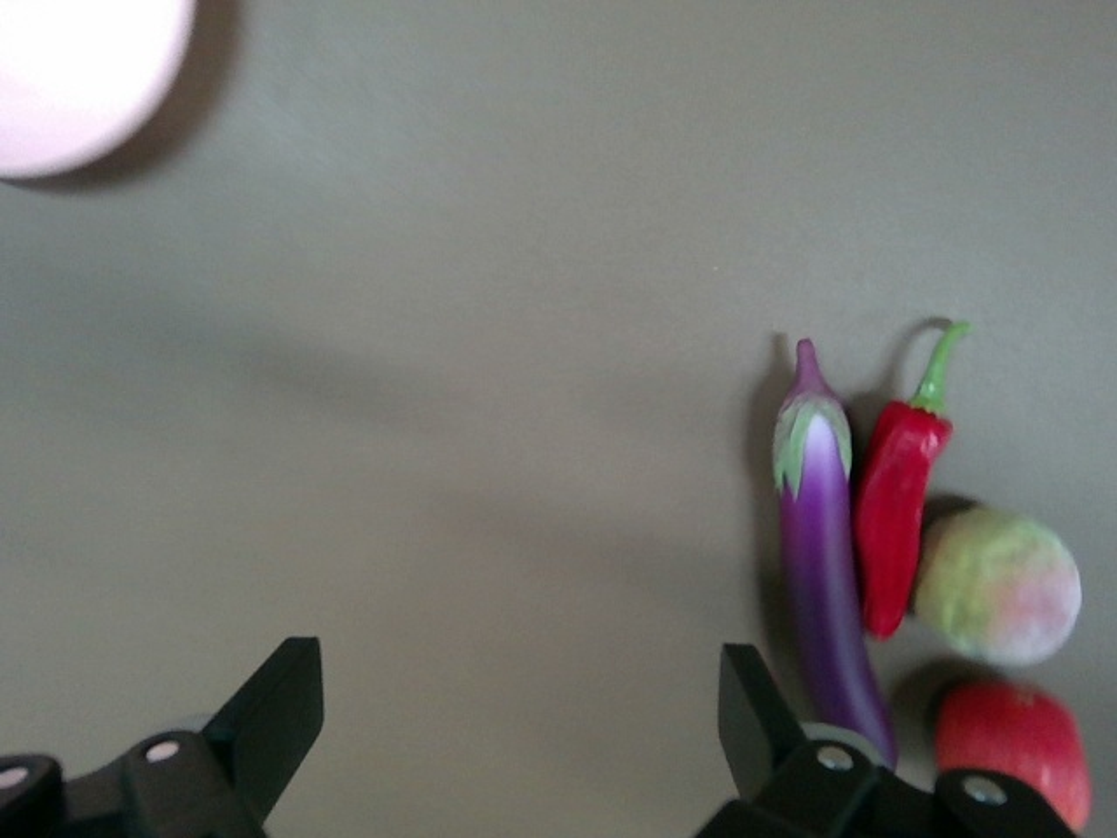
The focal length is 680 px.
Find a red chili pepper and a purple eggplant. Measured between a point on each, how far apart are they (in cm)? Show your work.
Red chili pepper: at (913, 432), depth ≈ 33.5 cm
Purple eggplant: at (812, 453), depth ≈ 33.2 cm
Difference across the image ≈ 5.3 cm
Depth difference = 33.5 - 33.2 = 0.3 cm
Distance = √(difference across the image² + depth difference²) = √(5.3² + 0.3²) = 5.3 cm
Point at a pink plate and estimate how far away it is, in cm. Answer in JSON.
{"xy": [88, 65], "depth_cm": 31.2}
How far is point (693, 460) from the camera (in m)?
0.371
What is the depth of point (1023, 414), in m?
0.367
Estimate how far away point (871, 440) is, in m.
0.355
